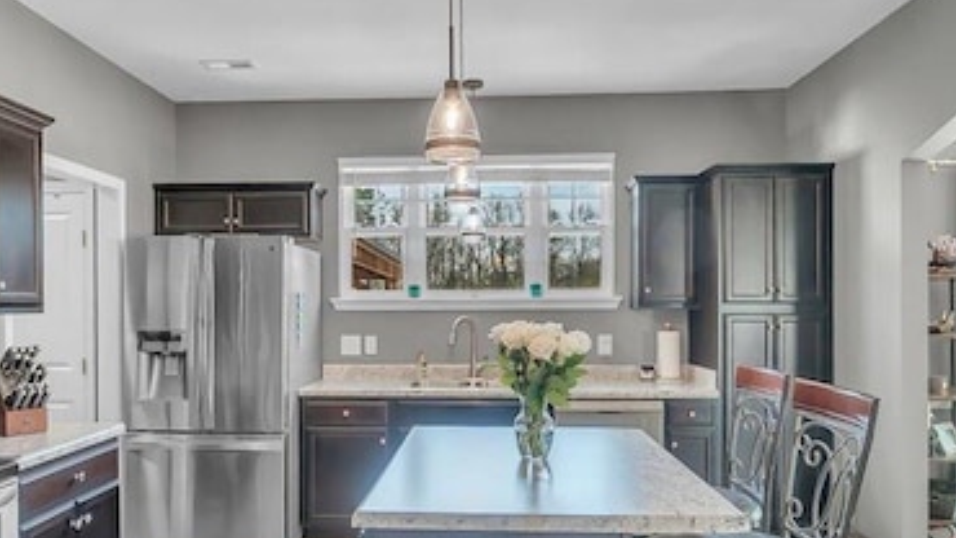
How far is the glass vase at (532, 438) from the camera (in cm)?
231.4
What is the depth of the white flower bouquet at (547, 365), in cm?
223.4
